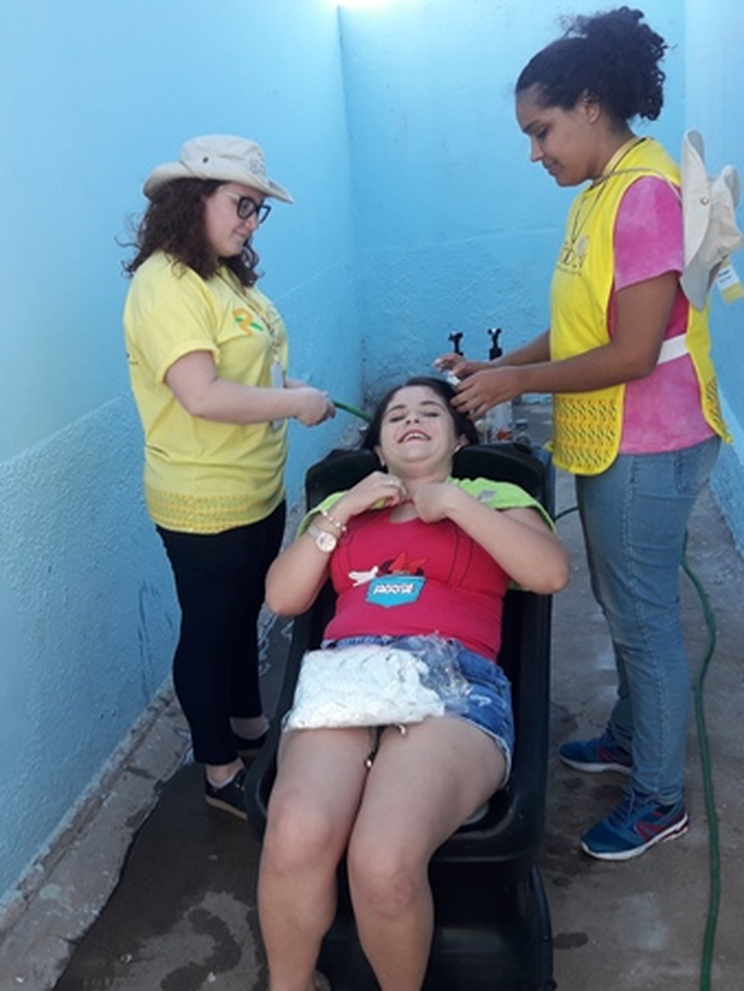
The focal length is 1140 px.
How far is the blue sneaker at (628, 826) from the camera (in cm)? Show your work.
Edge pixels: (582, 850), (682, 801)
Real span across the line of sight ≈ 25.0 cm
Span in pixels = √((682 - 582)² + (850 - 801)²) = 111 px
Distance = focal length · real span / span in pixels = 1140 · 25.0 / 111 = 256.8 cm
